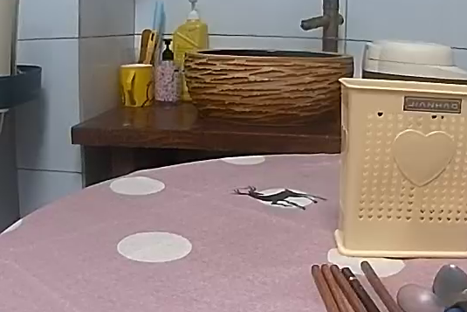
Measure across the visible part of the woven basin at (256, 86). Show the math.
Actual span ~ 14.5 cm
Opposite edges: (269, 51), (269, 121)
Apparent span = 121 - 51 = 70 px
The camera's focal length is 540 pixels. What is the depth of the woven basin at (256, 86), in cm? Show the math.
Depth = focal length * actual span / apparent span = 540 * 14.5 / 70 = 111.9 cm
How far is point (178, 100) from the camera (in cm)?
138.4
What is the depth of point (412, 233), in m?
0.47
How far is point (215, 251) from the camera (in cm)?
49.1
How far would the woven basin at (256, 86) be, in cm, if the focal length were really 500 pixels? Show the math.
Depth = focal length * actual span / apparent span = 500 * 14.5 / 70 = 103.6 cm
